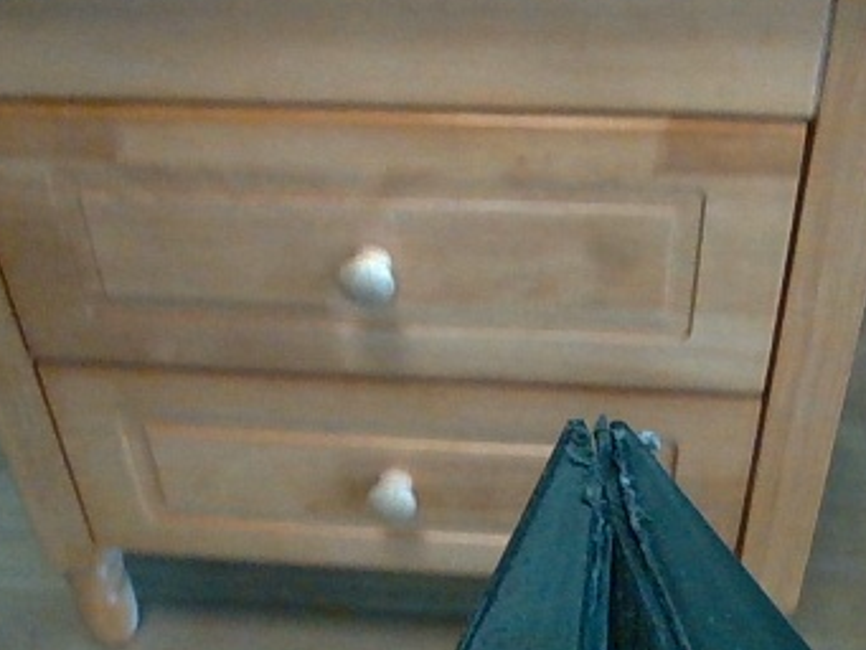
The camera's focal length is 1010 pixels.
Work out how far the dresser located at <374, 105> is from the camera's viewpoint.
A: 33.8 inches
B: 16.7 inches
Answer: B: 16.7 inches
Work out how far left or right the dresser located at <374, 105> is from the claw.
A: right: 2.2 inches
B: left: 2.2 inches
Answer: B: left: 2.2 inches
